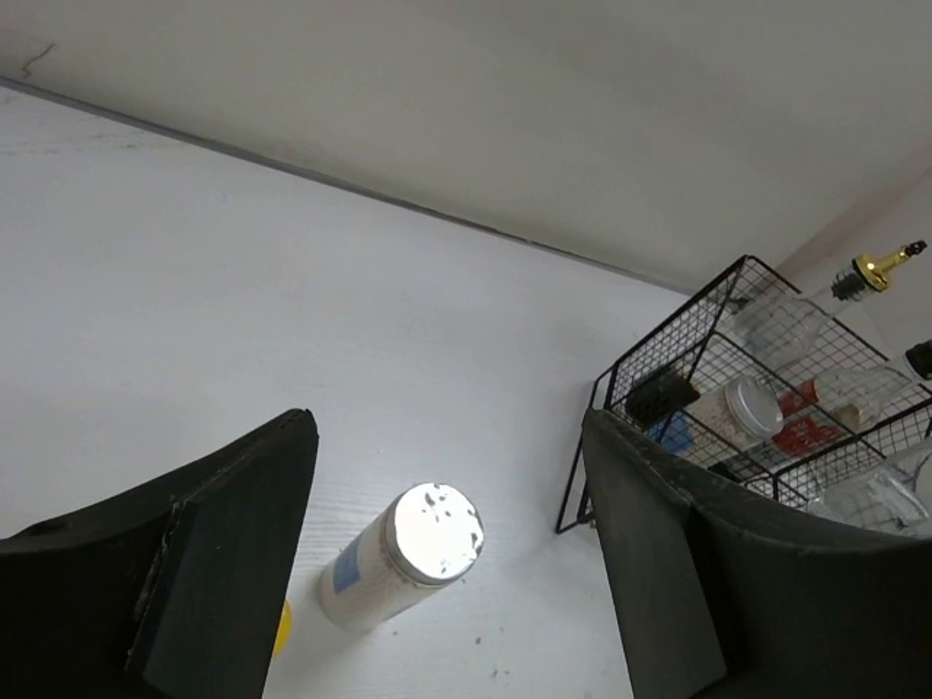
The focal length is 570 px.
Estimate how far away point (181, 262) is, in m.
0.51
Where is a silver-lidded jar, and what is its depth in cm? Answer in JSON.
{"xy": [423, 545], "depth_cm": 31.5}
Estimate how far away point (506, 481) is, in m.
0.55
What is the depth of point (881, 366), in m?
0.53
